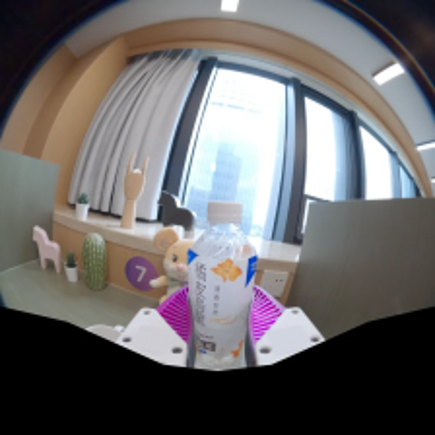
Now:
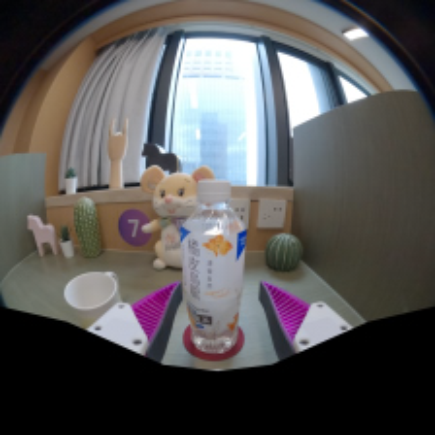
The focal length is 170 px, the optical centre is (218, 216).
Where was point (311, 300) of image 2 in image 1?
hidden
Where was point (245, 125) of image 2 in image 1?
[262, 175]
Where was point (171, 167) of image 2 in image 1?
[185, 223]
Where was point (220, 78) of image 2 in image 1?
[245, 121]
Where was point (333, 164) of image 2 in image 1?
[338, 254]
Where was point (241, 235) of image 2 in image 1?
moved
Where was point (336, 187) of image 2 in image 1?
[336, 277]
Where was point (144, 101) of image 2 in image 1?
[167, 136]
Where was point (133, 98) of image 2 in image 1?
[156, 128]
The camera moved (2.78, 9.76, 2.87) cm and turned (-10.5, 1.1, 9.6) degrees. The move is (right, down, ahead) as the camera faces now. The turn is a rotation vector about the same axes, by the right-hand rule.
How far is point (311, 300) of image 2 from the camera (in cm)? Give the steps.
Match in image 1: hidden, so can't triangulate
Depth ≈ 27.4 cm
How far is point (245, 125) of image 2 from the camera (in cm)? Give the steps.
Match in image 1: (262, 175)
Lens distortion: too large to triangulate
Depth ≈ 105.8 cm
